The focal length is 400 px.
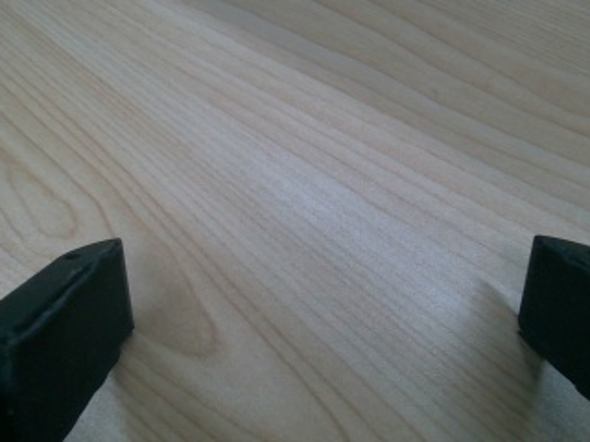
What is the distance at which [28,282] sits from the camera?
0.065 meters

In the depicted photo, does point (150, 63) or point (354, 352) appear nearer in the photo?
point (354, 352)

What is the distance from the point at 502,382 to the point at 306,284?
2.00 inches

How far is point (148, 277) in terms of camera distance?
0.340ft

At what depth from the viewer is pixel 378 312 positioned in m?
0.100

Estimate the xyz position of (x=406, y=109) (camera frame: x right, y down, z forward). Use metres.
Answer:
(0.036, -0.036, 0.130)

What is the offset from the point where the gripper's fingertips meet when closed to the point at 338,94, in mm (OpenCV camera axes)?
(7, -48, 20)

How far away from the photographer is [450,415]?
0.090m

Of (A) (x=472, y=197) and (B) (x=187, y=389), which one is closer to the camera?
(B) (x=187, y=389)

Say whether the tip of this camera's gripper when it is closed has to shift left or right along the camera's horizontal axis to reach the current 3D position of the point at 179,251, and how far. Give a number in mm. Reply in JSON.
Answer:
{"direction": "left", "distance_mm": 38}

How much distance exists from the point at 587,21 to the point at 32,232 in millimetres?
202

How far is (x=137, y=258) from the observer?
0.106 m

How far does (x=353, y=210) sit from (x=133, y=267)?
2.41 inches

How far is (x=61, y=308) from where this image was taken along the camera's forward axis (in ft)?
0.197

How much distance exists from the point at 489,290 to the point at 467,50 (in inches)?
3.49

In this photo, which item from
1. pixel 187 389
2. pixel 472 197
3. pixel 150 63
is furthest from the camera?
pixel 150 63

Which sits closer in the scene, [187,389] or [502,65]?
[187,389]

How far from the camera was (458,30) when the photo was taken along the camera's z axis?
0.148 metres

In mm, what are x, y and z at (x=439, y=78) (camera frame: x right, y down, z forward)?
(49, -49, 136)

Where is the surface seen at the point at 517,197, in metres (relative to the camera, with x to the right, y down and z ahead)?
(0.064, -0.007, 0.116)

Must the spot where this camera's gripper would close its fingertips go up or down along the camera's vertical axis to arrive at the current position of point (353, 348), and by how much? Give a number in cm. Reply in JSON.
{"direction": "down", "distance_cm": 2.4}

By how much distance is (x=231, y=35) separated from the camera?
14.5 centimetres

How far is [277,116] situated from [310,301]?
6.0 cm

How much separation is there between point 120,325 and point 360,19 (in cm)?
13.3

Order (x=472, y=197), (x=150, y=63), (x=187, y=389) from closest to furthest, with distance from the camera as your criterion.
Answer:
(x=187, y=389), (x=472, y=197), (x=150, y=63)

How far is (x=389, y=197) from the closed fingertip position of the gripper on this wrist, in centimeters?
2.4

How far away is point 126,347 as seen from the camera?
96 mm
